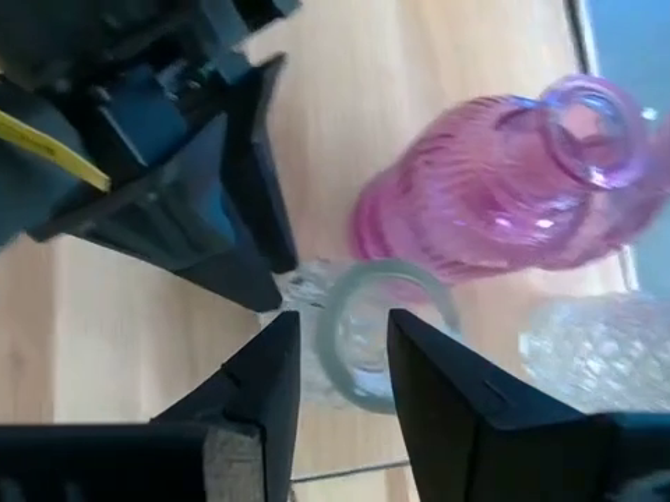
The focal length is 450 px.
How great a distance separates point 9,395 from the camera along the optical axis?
224 mm

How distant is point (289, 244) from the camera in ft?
0.561

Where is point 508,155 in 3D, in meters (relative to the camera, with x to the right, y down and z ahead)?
(0.053, -0.030, 0.144)

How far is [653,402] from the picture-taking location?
0.171 meters

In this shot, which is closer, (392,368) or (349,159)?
(392,368)

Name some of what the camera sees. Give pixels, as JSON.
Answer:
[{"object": "cut-glass clear vase", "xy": [630, 350]}]

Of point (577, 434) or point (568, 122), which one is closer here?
point (577, 434)

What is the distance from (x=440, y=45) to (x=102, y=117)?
220 mm

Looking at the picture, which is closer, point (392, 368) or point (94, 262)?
point (392, 368)

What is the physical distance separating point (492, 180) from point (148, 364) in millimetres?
198

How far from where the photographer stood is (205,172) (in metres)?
0.117

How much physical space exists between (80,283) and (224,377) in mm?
211

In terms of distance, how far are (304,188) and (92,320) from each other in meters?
0.137

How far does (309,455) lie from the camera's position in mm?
252

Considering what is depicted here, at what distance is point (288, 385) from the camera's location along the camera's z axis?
0.247ft

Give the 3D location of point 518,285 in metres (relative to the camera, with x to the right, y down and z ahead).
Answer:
(0.097, 0.018, 0.247)

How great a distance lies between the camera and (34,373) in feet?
0.749

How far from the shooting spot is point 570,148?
12.9 cm
